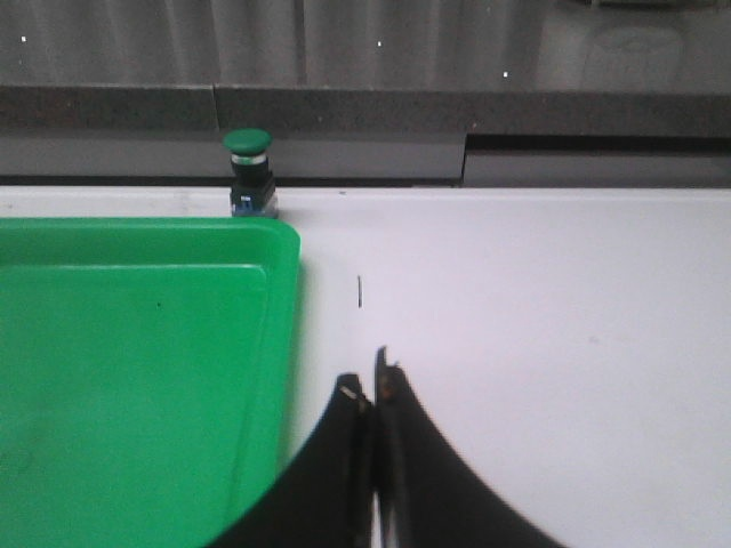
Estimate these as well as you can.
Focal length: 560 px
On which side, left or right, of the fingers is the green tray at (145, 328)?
left
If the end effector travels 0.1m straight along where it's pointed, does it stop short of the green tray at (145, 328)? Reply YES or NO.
YES
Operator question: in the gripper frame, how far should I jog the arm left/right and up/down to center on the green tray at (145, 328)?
0.142m left; 0.095m down
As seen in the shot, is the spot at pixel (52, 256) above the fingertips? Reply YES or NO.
YES
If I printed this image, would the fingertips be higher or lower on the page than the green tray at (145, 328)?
lower
